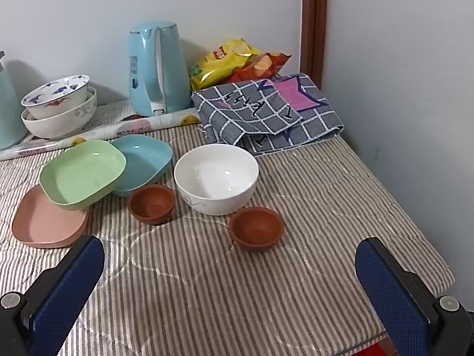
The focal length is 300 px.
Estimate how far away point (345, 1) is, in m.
0.621
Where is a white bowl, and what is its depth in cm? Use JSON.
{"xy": [214, 178], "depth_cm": 46.5}
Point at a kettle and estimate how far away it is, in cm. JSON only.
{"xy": [158, 86], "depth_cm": 56.1}
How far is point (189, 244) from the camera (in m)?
0.388
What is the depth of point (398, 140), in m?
0.562
